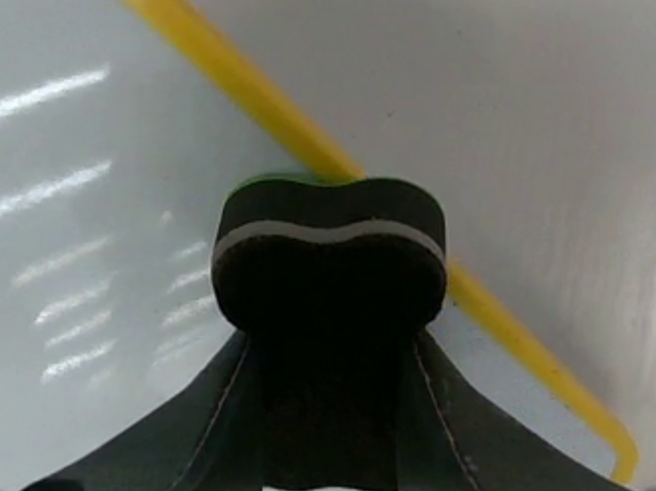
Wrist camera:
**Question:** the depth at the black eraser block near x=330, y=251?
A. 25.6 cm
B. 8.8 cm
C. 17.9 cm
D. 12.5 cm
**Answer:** D. 12.5 cm

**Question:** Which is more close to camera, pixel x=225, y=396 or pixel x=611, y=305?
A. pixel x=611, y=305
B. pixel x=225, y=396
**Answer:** B. pixel x=225, y=396

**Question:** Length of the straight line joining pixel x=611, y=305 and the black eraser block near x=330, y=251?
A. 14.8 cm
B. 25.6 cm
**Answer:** A. 14.8 cm

